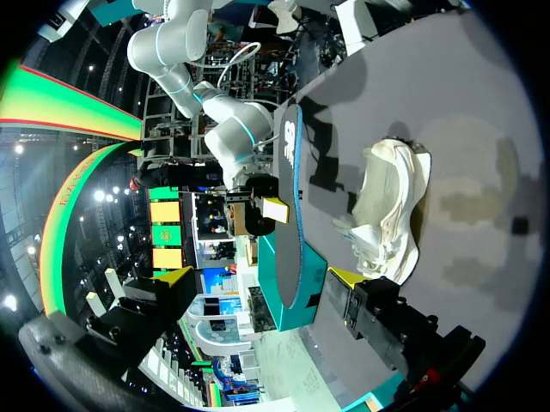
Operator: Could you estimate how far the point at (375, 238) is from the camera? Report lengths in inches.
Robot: 8.2 inches.
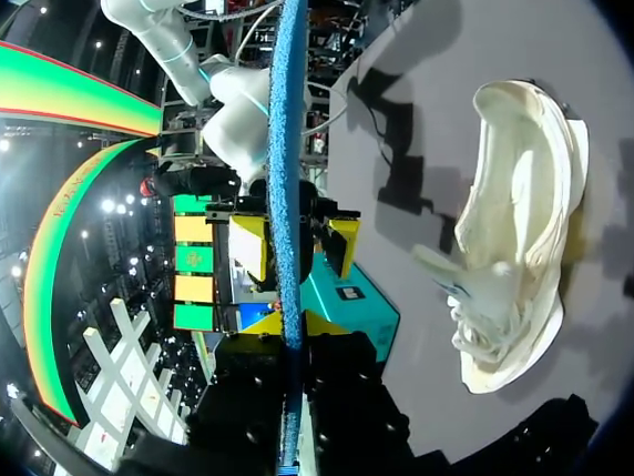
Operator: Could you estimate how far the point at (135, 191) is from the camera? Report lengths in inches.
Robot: 187.3 inches.
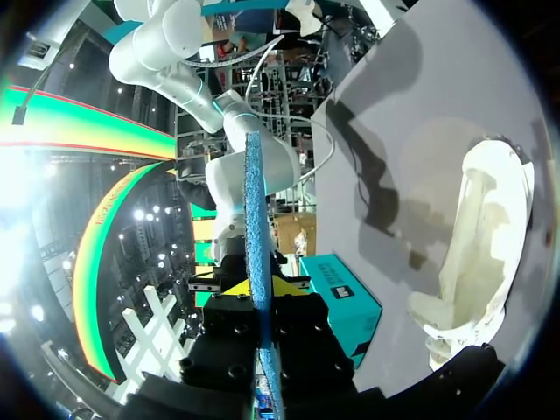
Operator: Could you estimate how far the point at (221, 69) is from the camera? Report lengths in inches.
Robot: 81.1 inches.
